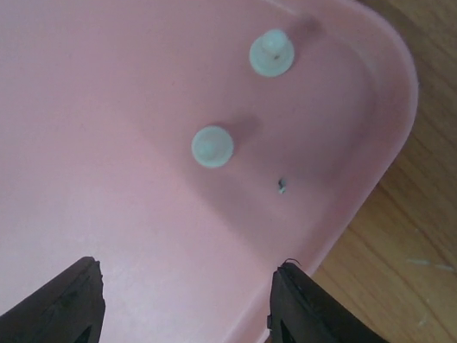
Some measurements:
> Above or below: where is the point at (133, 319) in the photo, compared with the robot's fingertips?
below
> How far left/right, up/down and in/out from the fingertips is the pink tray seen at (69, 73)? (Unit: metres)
left 0.05 m; up 0.04 m; forward 0.07 m
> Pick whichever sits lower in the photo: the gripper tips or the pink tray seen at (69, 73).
the gripper tips
